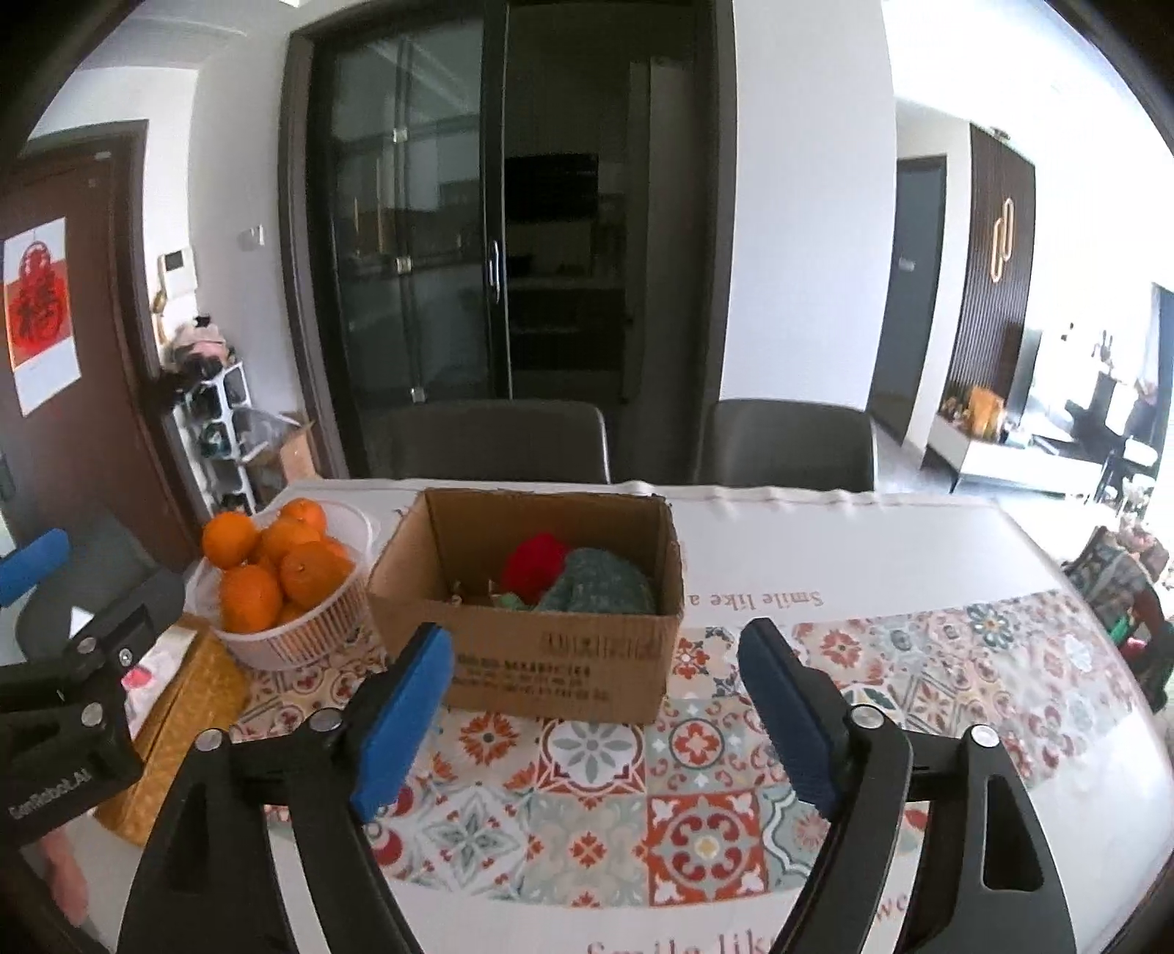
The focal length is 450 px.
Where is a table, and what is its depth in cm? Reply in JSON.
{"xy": [844, 543], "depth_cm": 58.8}
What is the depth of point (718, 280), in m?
1.253
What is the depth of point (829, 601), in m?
0.494
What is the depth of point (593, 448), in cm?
71.3
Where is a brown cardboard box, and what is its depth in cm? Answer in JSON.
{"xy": [544, 653], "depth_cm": 31.2}
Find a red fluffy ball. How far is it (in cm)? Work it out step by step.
Pixel: (534, 561)
Edges: (511, 592), (556, 538)
Span in the image = √((556 − 511)² + (592 − 538)²) = 70 px
Physical span ≈ 6.4 cm
Depth = focal length × physical span ÷ span in the image = 450 × 6.4 ÷ 70 = 41.1 cm
